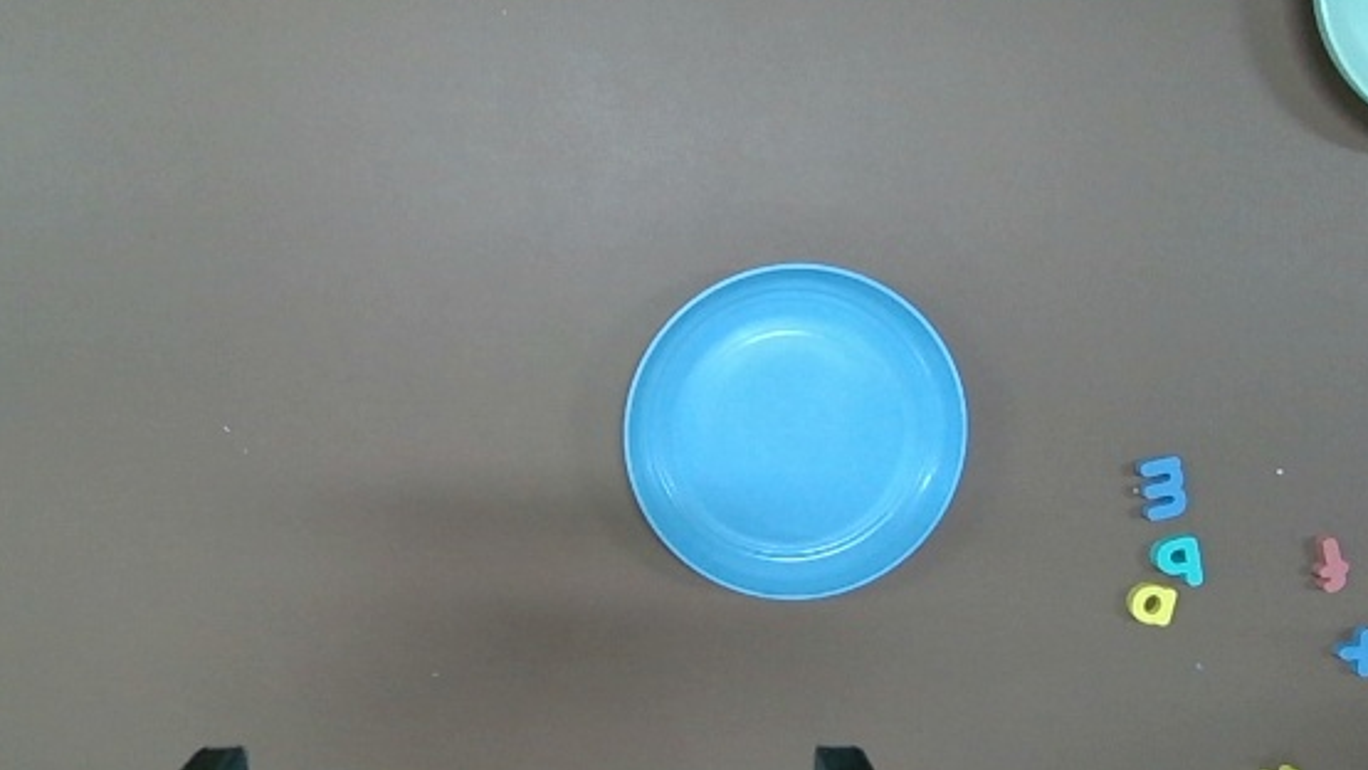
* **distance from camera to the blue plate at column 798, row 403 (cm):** 56.6
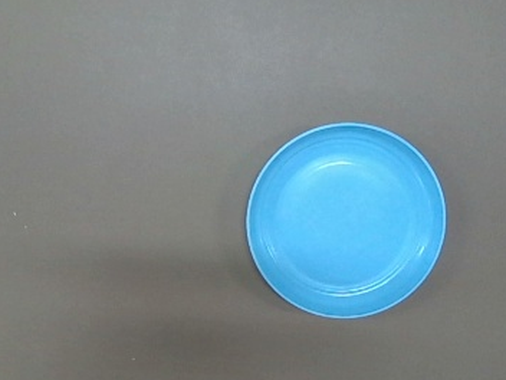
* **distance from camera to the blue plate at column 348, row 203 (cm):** 56.7
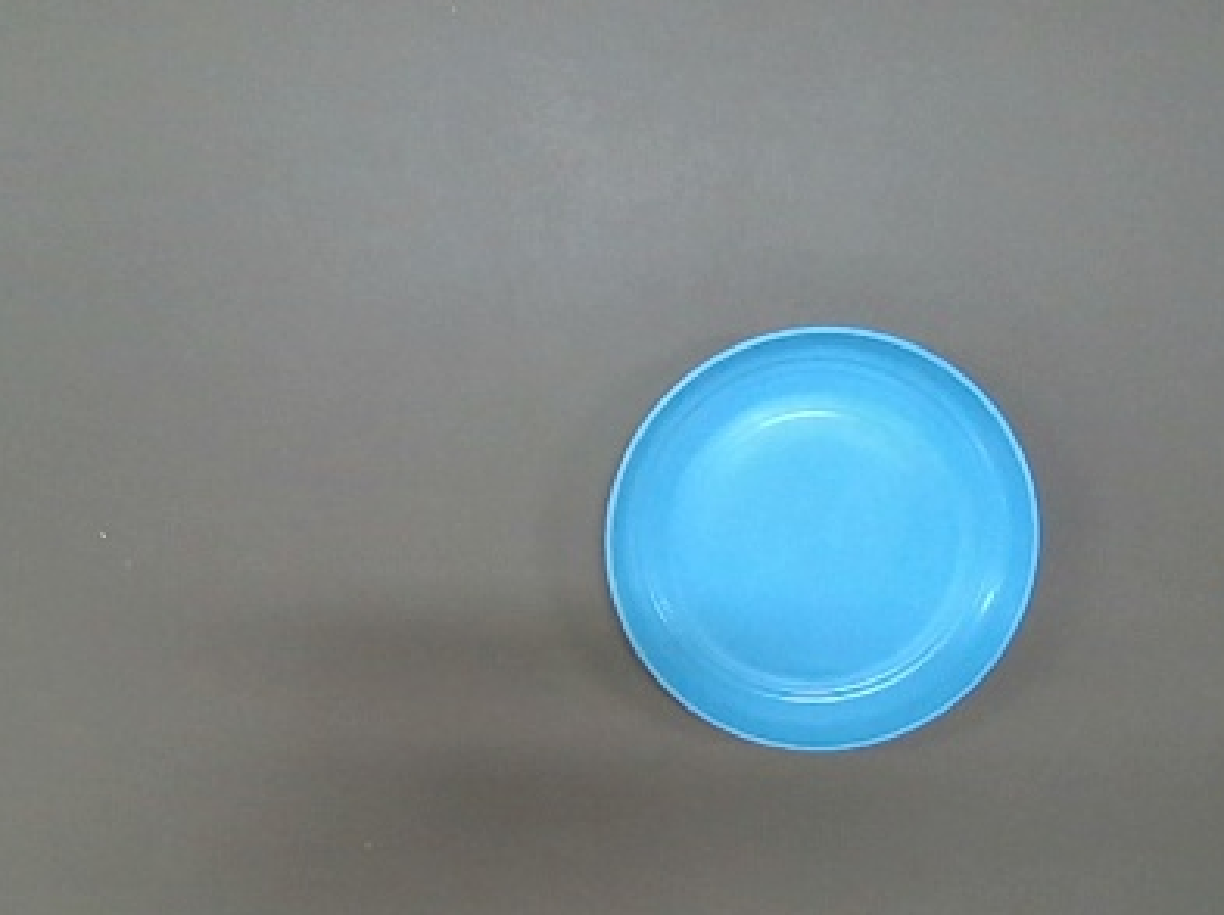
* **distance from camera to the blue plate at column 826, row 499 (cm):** 56.5
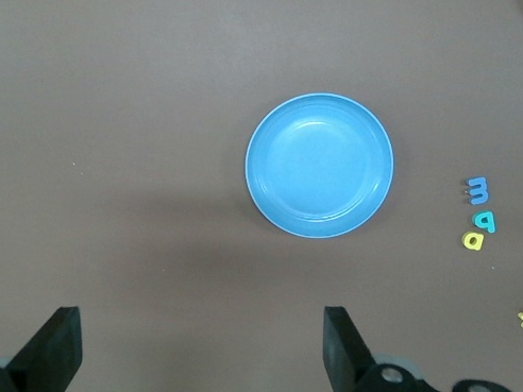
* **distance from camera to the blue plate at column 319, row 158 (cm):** 56.5
